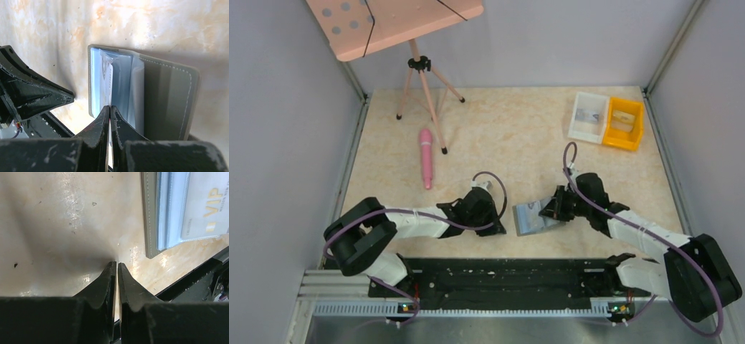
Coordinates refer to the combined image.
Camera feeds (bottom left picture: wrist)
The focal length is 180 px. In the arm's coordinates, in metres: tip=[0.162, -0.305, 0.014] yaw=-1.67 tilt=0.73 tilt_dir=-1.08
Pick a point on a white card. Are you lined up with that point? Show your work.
White card: pixel (206, 194)
Where the gripper would land, going straight down: (112, 265)
Offset right in the picture ≈ 0.077 m
Offset up in the picture ≈ 0.054 m
Picture right, in the arm's axes = (cos(yaw), sin(yaw)) = (cos(-1.67), sin(-1.67)) = (-0.099, -0.995)
Picture up, in the arm's axes = (-sin(yaw), cos(yaw)) = (0.995, -0.099)
Move = offset right × picture right + offset up × picture up = 0.077 × (-0.099, -0.995) + 0.054 × (0.995, -0.099) = (0.046, -0.082) m
Goal = tip + move = (0.162, -0.305) + (0.046, -0.082) = (0.208, -0.387) m
Length of the move = √(0.046² + (-0.082)²) = 0.094 m
Lined up (within 0.02 m)? 0.094 ≥ 0.02, so no
